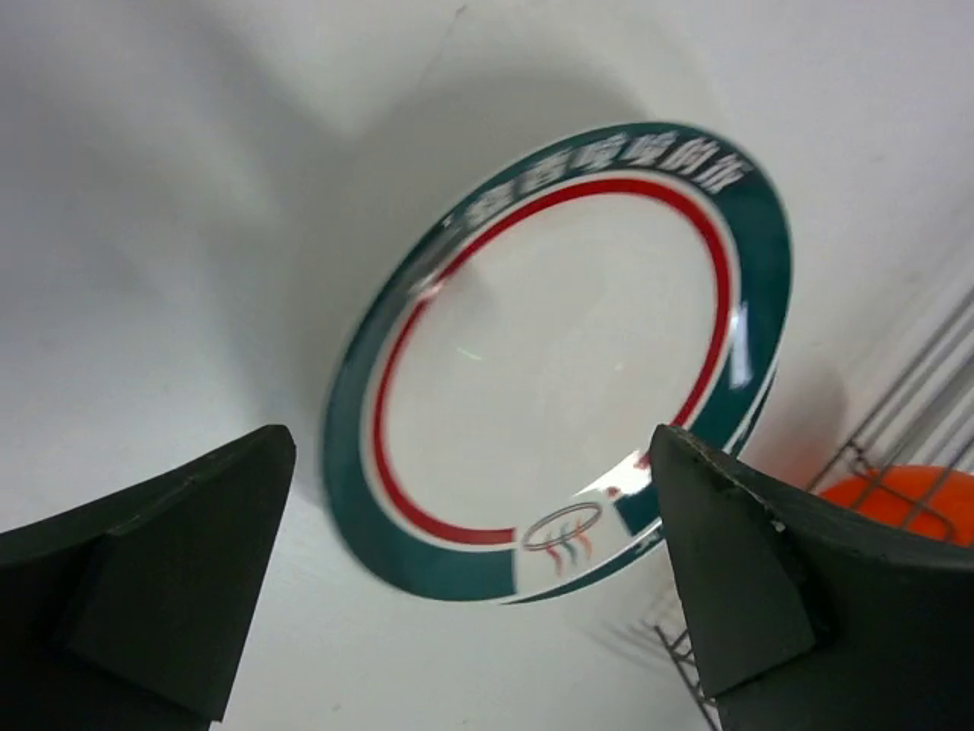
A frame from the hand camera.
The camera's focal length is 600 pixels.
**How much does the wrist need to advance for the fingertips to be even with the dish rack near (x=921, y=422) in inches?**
6.3

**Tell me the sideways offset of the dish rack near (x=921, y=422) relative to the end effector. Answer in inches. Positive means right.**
12.6

